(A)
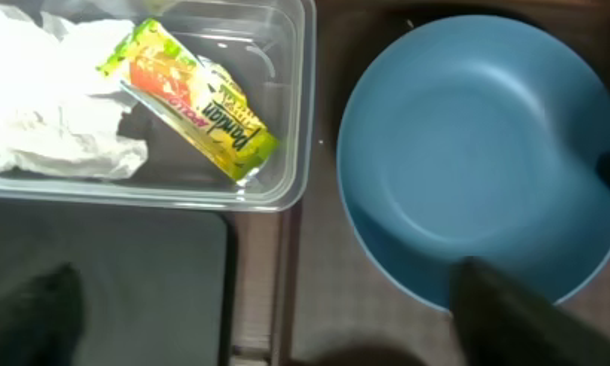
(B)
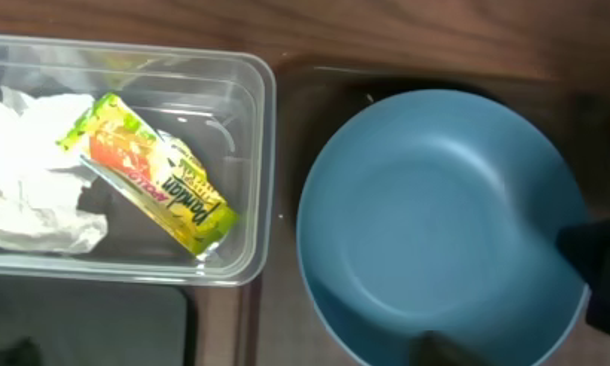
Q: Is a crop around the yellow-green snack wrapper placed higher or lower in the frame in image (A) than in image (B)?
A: Higher.
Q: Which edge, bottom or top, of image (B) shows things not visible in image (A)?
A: Top.
